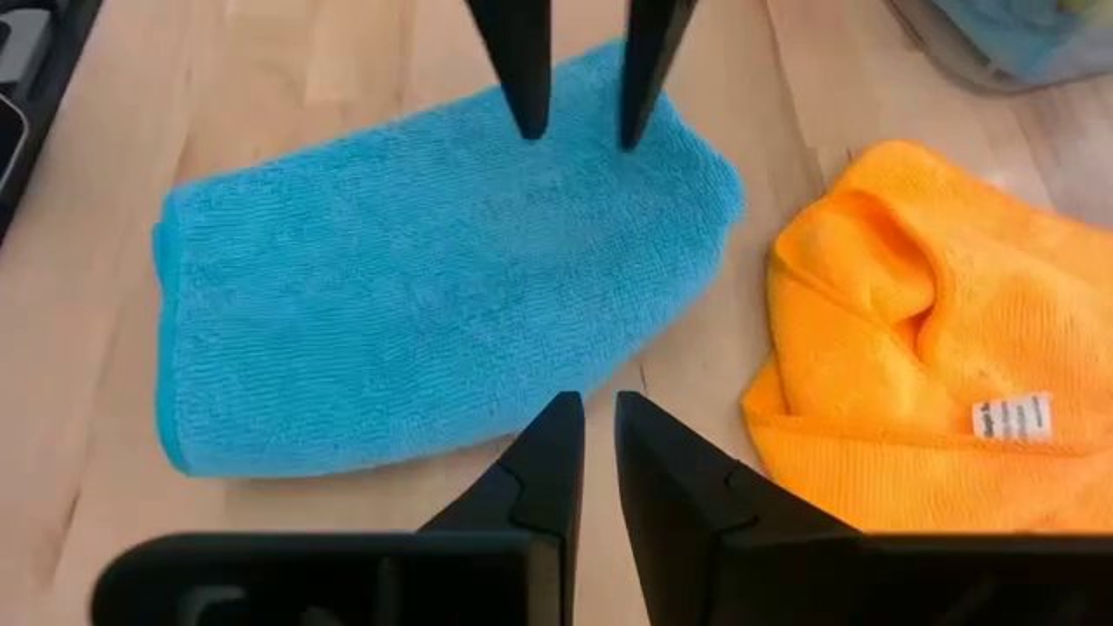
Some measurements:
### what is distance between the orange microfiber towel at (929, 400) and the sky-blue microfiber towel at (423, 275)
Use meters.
0.182 m

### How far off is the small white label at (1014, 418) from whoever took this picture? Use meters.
0.193 m

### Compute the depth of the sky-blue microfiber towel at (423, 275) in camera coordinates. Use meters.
0.200 m

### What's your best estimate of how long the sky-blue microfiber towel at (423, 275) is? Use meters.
0.201 m

